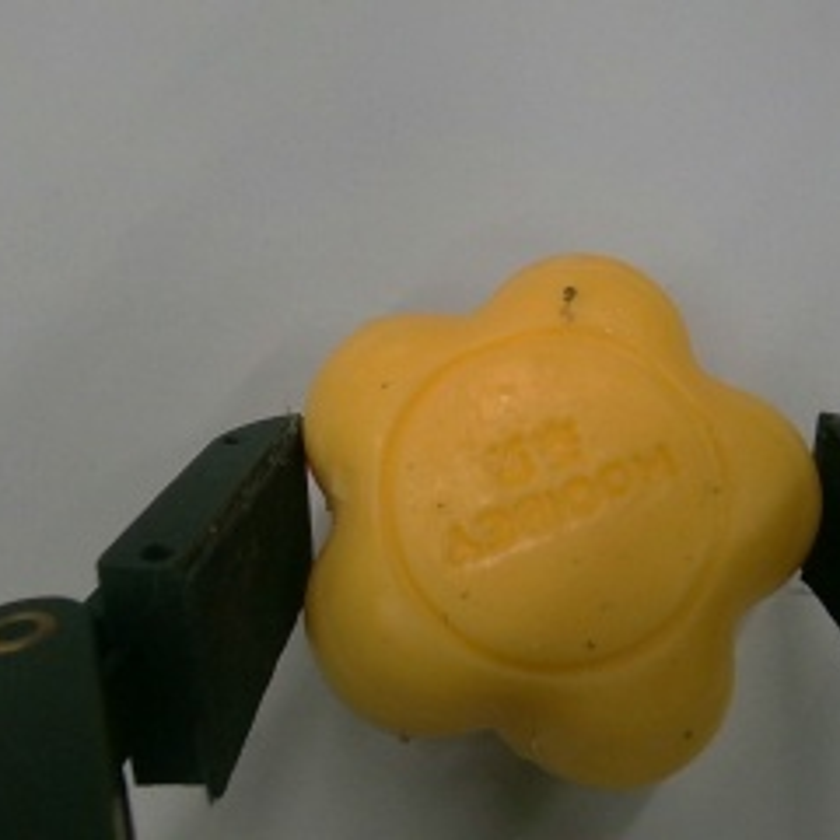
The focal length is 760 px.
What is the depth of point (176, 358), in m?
0.125
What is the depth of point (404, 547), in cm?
8.2
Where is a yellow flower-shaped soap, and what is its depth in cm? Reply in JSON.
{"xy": [568, 488], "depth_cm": 8.4}
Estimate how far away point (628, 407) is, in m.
0.086
